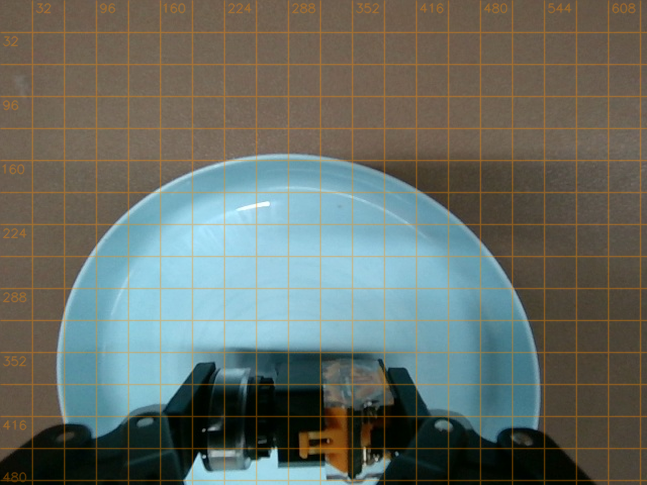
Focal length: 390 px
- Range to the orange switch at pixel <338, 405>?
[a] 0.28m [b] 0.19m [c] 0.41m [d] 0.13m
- d
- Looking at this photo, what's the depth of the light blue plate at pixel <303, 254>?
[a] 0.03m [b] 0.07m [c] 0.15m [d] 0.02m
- c
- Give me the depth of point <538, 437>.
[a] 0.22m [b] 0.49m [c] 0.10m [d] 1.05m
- c
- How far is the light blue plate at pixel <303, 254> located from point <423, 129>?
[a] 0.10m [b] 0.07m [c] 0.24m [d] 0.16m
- b
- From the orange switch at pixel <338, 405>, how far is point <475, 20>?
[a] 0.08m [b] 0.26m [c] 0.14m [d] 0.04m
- c
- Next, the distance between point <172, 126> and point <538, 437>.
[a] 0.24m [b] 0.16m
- b
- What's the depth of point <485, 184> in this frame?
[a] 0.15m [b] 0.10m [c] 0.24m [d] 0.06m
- a
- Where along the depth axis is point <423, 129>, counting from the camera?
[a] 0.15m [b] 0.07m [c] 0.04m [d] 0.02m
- a
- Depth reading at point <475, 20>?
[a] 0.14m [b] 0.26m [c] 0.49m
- a
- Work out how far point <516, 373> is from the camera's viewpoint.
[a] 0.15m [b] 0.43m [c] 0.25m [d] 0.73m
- a
